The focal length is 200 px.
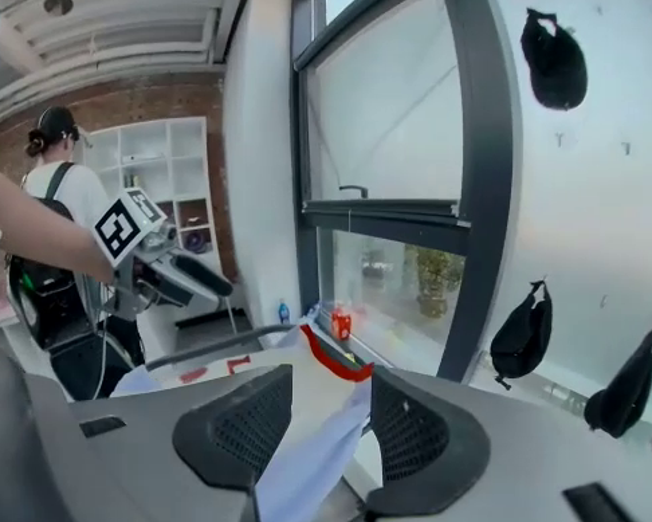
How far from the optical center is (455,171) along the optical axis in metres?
0.42

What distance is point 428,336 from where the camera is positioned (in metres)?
0.61

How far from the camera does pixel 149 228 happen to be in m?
0.21

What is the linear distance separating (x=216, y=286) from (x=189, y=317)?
6.908 feet

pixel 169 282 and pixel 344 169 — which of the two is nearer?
pixel 169 282

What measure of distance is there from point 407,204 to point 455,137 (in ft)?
0.70

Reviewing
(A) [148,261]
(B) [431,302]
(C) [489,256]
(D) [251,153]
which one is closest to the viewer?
(A) [148,261]

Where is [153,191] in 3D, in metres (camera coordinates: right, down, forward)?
(-1.411, -0.587, 1.335)

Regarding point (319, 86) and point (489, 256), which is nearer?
point (489, 256)

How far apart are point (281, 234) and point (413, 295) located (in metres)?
0.74

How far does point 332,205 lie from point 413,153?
40.3 cm

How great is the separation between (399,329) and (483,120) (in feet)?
2.32

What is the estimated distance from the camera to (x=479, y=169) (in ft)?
1.09

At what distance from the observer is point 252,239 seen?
1.03 meters

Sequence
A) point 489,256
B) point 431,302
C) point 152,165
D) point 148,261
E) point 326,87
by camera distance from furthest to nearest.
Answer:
point 152,165, point 326,87, point 431,302, point 489,256, point 148,261

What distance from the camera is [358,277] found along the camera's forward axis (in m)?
0.91

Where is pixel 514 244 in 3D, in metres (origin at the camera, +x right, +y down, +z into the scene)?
(0.424, -0.041, 0.358)

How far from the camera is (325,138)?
845 millimetres

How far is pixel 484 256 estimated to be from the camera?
0.36 m

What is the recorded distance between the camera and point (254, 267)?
1090mm

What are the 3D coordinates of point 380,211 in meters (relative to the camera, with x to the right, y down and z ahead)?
(0.171, -0.158, 0.621)

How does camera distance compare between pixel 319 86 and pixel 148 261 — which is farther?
pixel 319 86

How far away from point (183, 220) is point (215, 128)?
0.95 m
